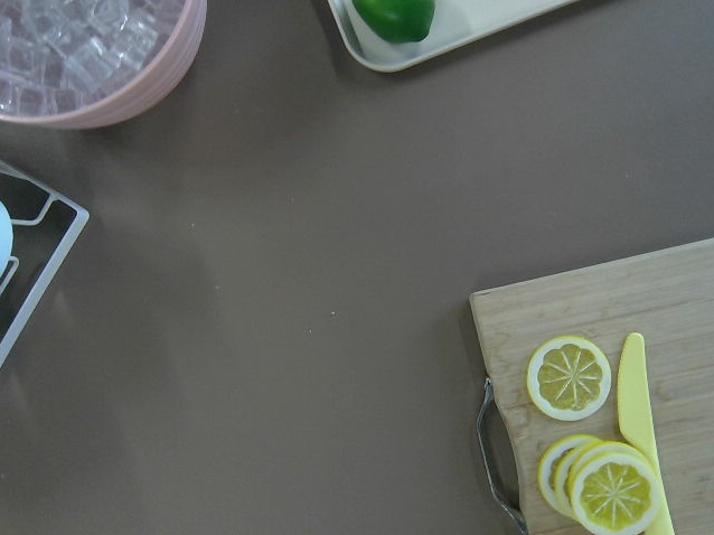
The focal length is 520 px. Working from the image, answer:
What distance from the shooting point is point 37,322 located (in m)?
0.406

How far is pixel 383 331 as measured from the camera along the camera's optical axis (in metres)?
0.391

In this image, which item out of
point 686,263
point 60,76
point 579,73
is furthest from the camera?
point 579,73

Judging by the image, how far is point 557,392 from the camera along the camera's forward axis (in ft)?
1.186

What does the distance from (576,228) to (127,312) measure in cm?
34.7

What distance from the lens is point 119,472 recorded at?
0.397m

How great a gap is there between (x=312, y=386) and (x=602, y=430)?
20.8 cm

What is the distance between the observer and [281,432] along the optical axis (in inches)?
15.43

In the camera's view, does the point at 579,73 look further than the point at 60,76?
Yes

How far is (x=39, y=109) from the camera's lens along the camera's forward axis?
341mm

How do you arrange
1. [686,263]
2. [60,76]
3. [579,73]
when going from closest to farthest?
[60,76]
[686,263]
[579,73]

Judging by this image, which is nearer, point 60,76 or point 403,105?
point 60,76

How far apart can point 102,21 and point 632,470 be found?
0.461m

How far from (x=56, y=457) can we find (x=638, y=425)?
16.91 inches

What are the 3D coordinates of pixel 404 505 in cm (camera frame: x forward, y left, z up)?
(38.4, -3.5, -17.6)

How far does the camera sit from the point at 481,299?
1.218 feet

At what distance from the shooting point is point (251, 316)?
0.397 metres

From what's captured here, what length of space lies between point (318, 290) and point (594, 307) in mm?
199

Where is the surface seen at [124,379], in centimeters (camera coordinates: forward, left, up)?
(40.0, 17.9, -8.7)

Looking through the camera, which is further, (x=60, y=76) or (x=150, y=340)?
(x=150, y=340)

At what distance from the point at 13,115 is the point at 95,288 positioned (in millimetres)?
135

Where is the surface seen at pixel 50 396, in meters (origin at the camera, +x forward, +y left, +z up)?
(0.403, 0.238, -0.100)

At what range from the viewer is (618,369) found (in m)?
0.363
